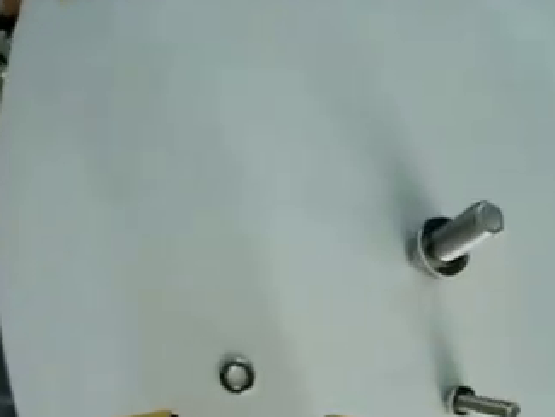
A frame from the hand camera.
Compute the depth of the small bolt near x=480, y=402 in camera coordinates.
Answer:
Approx. 150 mm.
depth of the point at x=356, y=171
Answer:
Approx. 228 mm.
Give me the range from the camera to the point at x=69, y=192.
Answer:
Approx. 212 mm.
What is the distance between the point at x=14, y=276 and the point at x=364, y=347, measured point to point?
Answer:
Approx. 224 mm.
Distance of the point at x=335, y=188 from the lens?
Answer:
Approx. 222 mm.
